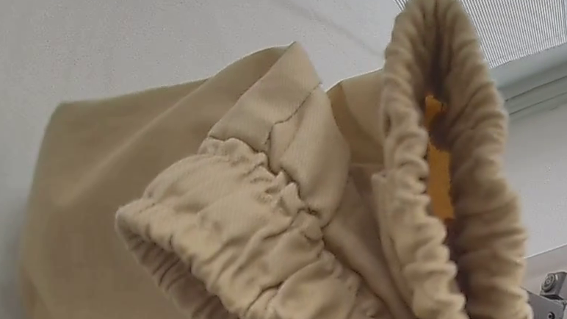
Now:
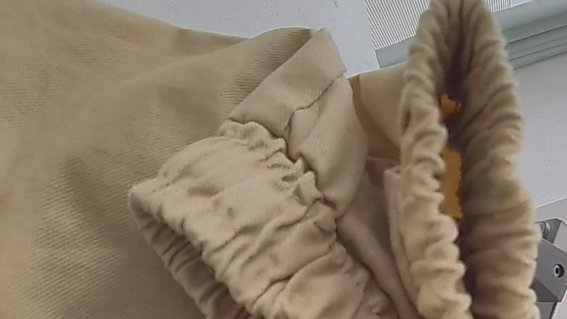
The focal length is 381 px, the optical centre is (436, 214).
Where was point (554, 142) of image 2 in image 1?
out of view
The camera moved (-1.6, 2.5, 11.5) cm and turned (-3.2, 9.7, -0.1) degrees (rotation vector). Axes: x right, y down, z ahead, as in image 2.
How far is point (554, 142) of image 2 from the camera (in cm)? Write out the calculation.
Same point in image 1: out of view, so can't triangulate
Estimated depth: about 187.8 cm
